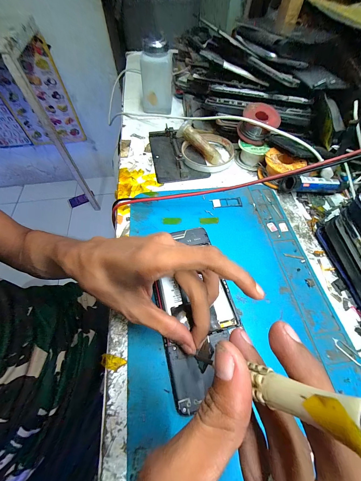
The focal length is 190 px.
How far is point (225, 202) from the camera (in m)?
0.255
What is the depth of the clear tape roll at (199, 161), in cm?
30.3
